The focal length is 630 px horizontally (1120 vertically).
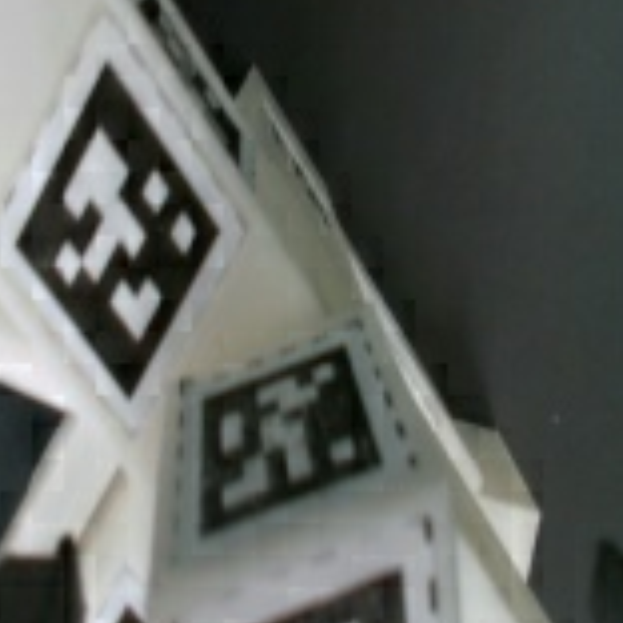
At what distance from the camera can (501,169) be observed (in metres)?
0.200

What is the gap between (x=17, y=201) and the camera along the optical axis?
0.084m

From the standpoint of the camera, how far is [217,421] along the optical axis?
0.260 feet

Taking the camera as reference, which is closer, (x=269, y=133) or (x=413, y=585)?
(x=413, y=585)

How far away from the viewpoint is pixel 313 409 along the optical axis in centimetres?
7.7

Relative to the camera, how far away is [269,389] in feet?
0.268

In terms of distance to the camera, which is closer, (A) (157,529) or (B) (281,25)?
(A) (157,529)

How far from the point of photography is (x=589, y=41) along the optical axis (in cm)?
19.5

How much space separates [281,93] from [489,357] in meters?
0.085

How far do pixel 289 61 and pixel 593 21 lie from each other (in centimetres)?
9.3

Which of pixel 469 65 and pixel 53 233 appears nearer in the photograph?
pixel 53 233

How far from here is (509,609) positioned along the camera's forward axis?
106 mm

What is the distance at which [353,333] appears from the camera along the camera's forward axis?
0.287ft

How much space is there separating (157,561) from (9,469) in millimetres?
159

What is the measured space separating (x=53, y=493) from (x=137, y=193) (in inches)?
1.48

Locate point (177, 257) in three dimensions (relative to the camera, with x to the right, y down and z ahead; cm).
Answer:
(-1.9, -0.4, 8.8)

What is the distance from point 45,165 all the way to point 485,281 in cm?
15.3

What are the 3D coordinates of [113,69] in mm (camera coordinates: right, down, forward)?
(-26, -18, 83)

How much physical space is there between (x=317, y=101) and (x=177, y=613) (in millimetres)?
137

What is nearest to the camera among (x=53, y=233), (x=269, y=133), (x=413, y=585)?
(x=413, y=585)

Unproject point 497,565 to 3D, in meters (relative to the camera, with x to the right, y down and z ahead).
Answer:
(0.032, 0.025, 0.112)

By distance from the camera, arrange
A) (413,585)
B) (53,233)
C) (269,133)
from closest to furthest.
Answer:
(413,585), (53,233), (269,133)

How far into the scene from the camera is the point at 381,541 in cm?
6.3
